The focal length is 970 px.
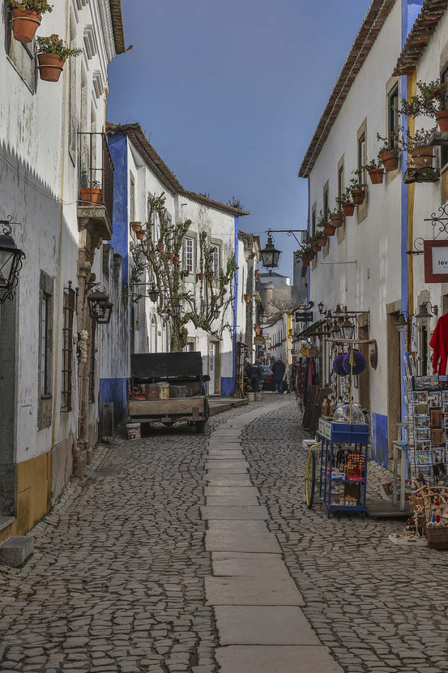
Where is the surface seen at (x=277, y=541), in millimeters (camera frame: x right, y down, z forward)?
(495, 1889, 9043)

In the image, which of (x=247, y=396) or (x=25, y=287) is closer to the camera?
(x=25, y=287)

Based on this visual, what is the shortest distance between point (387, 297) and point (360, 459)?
472 cm

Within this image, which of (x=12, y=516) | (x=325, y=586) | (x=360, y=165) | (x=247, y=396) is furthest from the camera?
(x=247, y=396)

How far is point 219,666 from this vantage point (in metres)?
5.24

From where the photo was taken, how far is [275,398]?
1547 inches

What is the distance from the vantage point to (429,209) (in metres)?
11.6

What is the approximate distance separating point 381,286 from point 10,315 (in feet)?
25.5

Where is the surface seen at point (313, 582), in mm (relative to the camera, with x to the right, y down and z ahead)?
(676, 1861, 7414)

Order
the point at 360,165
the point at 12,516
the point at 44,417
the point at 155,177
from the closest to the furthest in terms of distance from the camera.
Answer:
the point at 12,516, the point at 44,417, the point at 360,165, the point at 155,177

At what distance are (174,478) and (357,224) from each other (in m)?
6.46

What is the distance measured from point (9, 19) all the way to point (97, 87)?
29.8 feet

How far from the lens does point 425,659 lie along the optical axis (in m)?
5.43

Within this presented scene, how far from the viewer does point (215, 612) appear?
647cm

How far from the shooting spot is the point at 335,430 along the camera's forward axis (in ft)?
34.2

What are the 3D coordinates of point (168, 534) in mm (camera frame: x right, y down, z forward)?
(-531, 1885, 9353)

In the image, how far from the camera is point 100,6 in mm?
15674

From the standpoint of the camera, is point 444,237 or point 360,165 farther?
point 360,165

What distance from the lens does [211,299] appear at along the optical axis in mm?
34096

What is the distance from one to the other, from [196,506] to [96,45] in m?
8.43

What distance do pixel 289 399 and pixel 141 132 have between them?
17.5 metres

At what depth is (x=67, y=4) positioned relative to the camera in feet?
38.9
